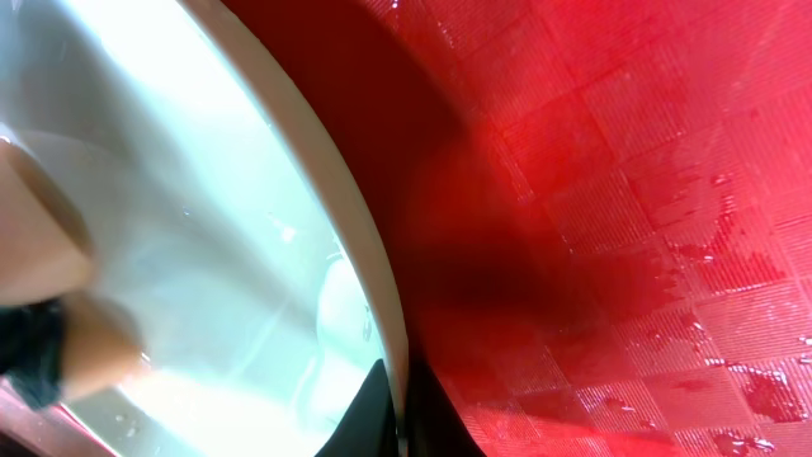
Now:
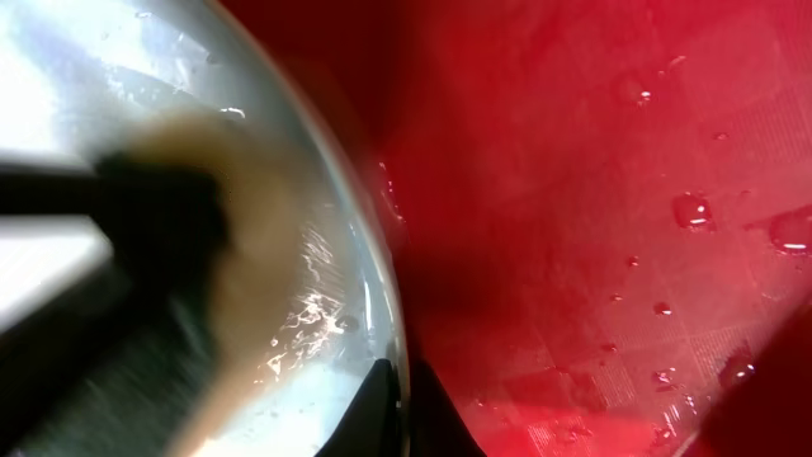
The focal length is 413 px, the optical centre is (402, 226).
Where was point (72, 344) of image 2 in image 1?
moved
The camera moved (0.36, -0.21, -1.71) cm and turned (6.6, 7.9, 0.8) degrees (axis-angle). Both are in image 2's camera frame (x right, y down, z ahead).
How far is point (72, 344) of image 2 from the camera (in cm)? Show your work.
Same point in image 1: it moved, so can't triangulate
Depth ≈ 7.8 cm
